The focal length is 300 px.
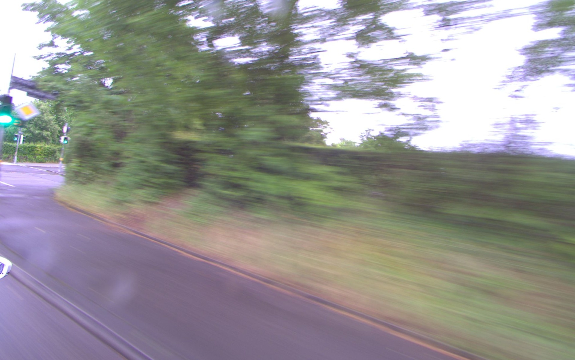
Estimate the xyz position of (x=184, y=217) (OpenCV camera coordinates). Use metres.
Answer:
(-2.16, 0.59, 6.11)

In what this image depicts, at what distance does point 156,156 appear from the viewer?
7.83 meters

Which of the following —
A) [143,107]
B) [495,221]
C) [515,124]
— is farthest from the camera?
[143,107]

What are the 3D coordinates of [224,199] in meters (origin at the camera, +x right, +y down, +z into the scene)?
(-1.28, 0.23, 5.88)

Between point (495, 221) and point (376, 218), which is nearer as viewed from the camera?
point (495, 221)

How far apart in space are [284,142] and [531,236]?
13.7 feet

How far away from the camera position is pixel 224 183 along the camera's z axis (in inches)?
234

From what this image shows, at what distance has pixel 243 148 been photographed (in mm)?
5805

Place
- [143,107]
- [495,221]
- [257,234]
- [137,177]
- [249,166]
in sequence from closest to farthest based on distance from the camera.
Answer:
[495,221] → [257,234] → [249,166] → [143,107] → [137,177]

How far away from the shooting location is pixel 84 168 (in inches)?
397

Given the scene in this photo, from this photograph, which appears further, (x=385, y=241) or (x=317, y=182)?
(x=317, y=182)

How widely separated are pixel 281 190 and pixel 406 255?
2.24m

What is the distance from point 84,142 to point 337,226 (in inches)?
359

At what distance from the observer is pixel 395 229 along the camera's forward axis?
4521 mm

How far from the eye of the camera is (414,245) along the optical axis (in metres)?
4.20

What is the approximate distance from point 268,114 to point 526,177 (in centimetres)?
395

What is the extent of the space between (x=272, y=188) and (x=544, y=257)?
3904mm

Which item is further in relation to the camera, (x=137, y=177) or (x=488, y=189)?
(x=137, y=177)

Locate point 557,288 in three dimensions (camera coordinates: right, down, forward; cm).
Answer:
(292, 105, 322)

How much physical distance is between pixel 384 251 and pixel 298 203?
7.27 ft

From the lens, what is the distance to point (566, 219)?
150 inches

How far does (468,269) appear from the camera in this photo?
369 centimetres

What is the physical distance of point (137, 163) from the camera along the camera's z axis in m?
8.07
